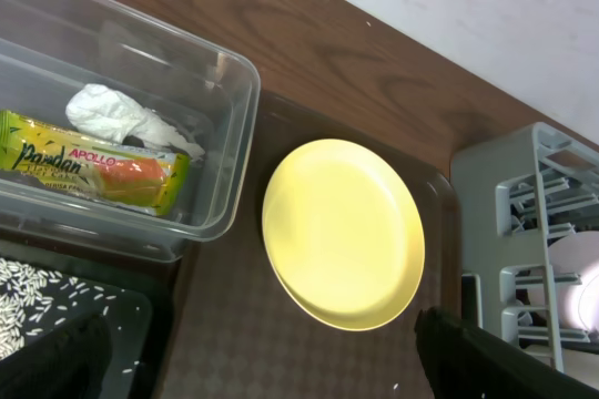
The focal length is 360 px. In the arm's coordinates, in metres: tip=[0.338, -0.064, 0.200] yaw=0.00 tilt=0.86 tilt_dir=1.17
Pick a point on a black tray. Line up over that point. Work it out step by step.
Black tray: at (139, 325)
Going straight down, the gripper lands at: (150, 320)
Offset right in the picture ≈ -0.008 m
Offset up in the picture ≈ -0.004 m
Picture right, in the arm's axes = (cos(yaw), sin(yaw)) = (cos(0.00), sin(0.00)) = (1.000, 0.000)
Picture up, in the arm's axes = (-sin(yaw), cos(yaw)) = (0.000, 1.000)
Move = offset right · picture right + offset up · picture up = -0.008 · (1.000, 0.000) + (-0.004) · (0.000, 1.000) = (-0.008, -0.004) m
Target = tip + move = (0.338, -0.064) + (-0.008, -0.004) = (0.330, -0.068) m
Length of the move = √((-0.008)² + (-0.004)²) = 0.009 m
Lined up to begin with (within 0.02 m)? 0.009 < 0.02, so yes
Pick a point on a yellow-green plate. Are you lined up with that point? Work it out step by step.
Yellow-green plate: at (344, 234)
Going straight down, the gripper lands at: (150, 320)
Offset right in the picture ≈ 0.181 m
Offset up in the picture ≈ 0.084 m
Picture right, in the arm's axes = (cos(yaw), sin(yaw)) = (cos(0.00), sin(0.00)) = (1.000, 0.000)
Picture up, in the arm's axes = (-sin(yaw), cos(yaw)) = (0.000, 1.000)
Move = offset right · picture right + offset up · picture up = 0.181 · (1.000, 0.000) + 0.084 · (0.000, 1.000) = (0.181, 0.084) m
Target = tip + move = (0.338, -0.064) + (0.181, 0.084) = (0.519, 0.020) m
Length of the move = √(0.181² + 0.084²) = 0.200 m
Lined up (within 0.02 m)? 0.200 ≥ 0.02, so no
